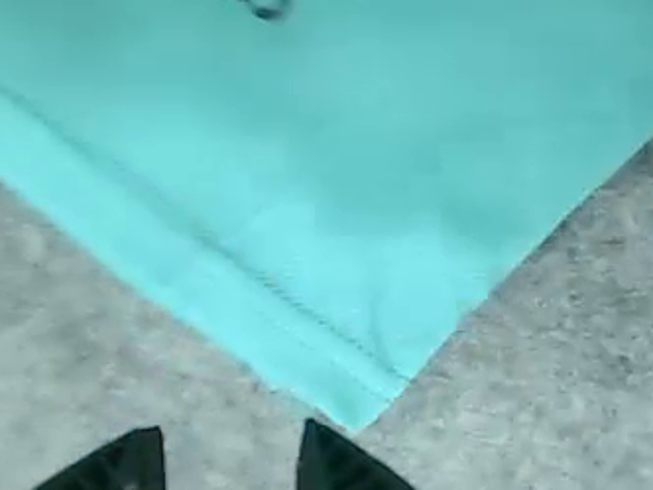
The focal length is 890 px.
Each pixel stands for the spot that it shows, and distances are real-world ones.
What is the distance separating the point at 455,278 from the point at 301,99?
0.176 feet

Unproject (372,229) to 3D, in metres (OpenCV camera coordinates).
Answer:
(0.010, -0.003, 0.204)

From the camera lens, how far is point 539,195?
0.203 m

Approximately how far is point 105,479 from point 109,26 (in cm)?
11.0

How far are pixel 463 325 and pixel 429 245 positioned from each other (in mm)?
21

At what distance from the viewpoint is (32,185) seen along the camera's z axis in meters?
0.200

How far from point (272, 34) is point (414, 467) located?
0.359 feet

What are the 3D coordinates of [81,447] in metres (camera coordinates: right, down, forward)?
(-0.062, 0.052, 0.220)

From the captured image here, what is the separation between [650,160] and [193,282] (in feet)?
0.337

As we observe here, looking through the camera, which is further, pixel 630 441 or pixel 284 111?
pixel 630 441

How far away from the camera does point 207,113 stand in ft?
0.643

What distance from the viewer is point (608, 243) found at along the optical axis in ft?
0.676

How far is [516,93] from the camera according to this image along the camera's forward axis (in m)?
0.196

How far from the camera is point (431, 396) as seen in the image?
0.710ft

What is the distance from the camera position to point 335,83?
0.195 metres

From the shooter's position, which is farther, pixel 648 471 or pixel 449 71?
pixel 648 471

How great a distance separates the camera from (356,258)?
0.676 ft

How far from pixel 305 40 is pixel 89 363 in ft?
0.303

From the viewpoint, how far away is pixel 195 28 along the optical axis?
191 mm

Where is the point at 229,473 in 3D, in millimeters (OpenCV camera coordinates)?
(-25, 58, 222)
